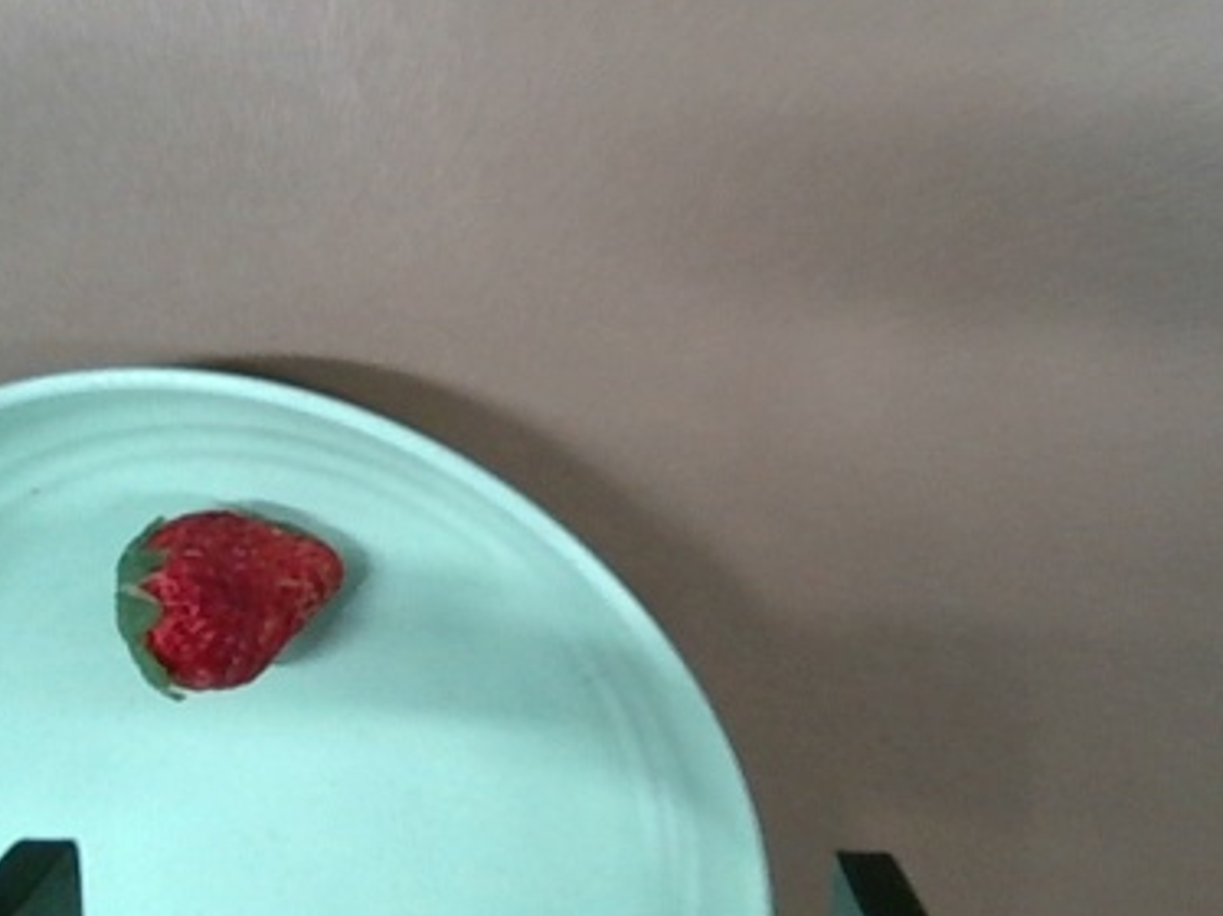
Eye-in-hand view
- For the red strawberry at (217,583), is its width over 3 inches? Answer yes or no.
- no
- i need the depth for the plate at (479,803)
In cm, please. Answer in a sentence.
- Looking through the camera, the plate at (479,803) is about 24 centimeters away.
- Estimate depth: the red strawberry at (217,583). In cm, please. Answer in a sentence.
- Looking through the camera, the red strawberry at (217,583) is about 21 centimeters away.
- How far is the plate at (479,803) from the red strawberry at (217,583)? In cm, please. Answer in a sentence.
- The distance separating the plate at (479,803) and the red strawberry at (217,583) is roughly 7 centimeters.
